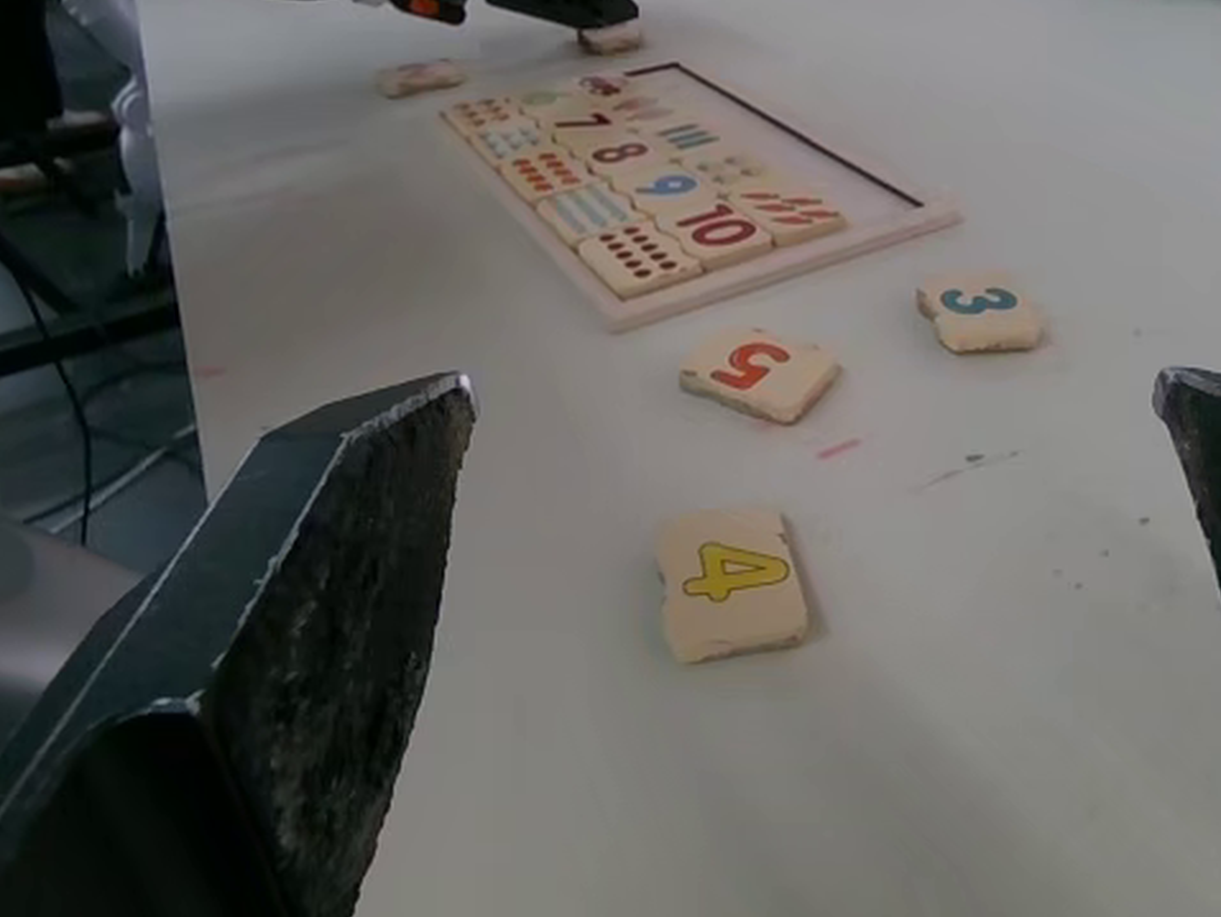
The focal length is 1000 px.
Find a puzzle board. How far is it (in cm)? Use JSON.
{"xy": [660, 185], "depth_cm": 34.9}
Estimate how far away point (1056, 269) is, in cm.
29.8
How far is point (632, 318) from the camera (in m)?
0.283
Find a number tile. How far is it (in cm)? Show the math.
Location: (979, 312)
Edge pixels: (920, 311), (1038, 311)
Size in the image = 1038 - 920 = 118 px
Physical size ≈ 3.2 cm
Depth = focal length · physical size / size in the image = 1000 · 3.2 / 118 = 27.1 cm
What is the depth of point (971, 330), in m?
0.264
